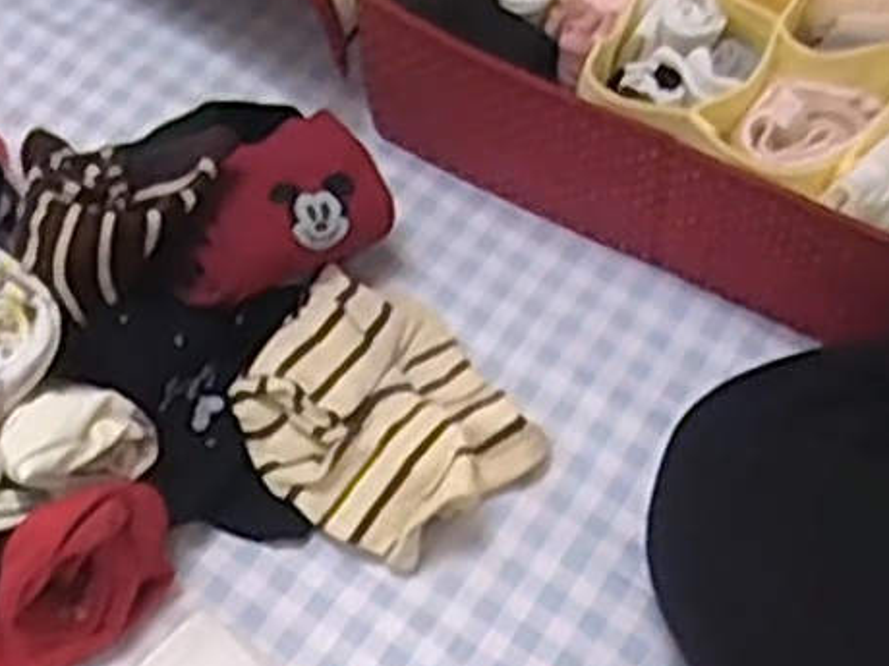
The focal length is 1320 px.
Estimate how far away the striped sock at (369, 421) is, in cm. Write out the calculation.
Edge pixels: (322, 272), (516, 487)
Physical size ~ 12.4 cm
Size in pixels = sqrt((516 - 322)**2 + (487 - 272)**2) = 290 px
Distance from the camera = focal length * physical size / size in pixels = 1320 * 12.4 / 290 = 56.4 cm
